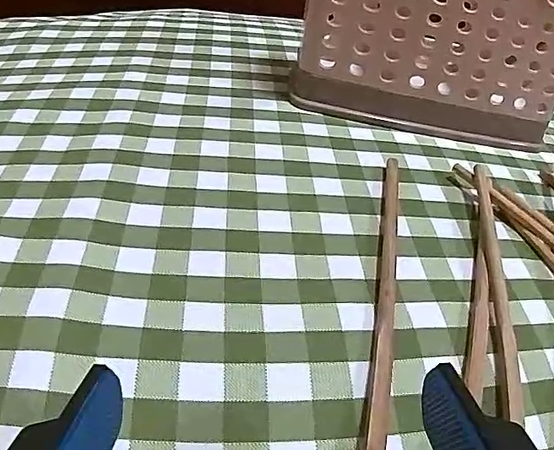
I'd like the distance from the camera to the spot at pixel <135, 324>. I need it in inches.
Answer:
7.0 inches.
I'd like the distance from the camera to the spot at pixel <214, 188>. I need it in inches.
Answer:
9.7 inches.
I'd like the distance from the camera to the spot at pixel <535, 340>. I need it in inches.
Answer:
7.7 inches.
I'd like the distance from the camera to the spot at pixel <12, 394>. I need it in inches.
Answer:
5.8 inches.
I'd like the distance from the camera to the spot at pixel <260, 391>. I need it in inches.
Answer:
6.5 inches.
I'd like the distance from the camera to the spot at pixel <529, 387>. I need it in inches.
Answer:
7.0 inches.
